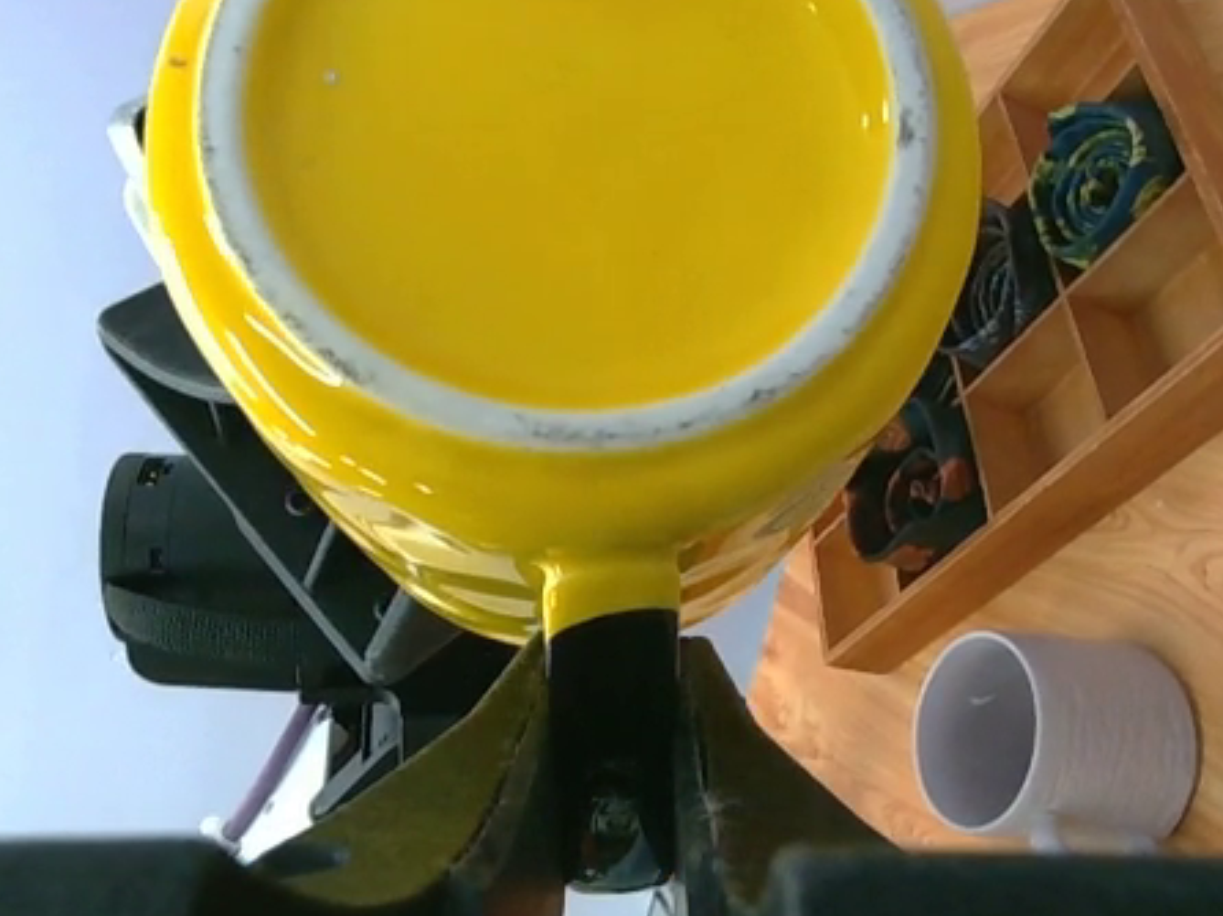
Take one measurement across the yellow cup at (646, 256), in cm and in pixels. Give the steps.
Actual span ≈ 7.7 cm
Edge pixels: (157, 256), (969, 256)
Span in the image = 969 - 157 = 812 px
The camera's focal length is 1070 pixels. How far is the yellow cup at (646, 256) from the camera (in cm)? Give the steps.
Distance from the camera = focal length × actual span / span in the image = 1070 × 7.7 / 812 = 10.1 cm
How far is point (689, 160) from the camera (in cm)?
10.1
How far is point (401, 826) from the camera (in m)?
0.082
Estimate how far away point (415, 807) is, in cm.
8.6
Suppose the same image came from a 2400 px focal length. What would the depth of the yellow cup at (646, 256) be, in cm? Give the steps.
Distance from the camera = focal length × actual span / span in the image = 2400 × 7.7 / 812 = 22.8 cm
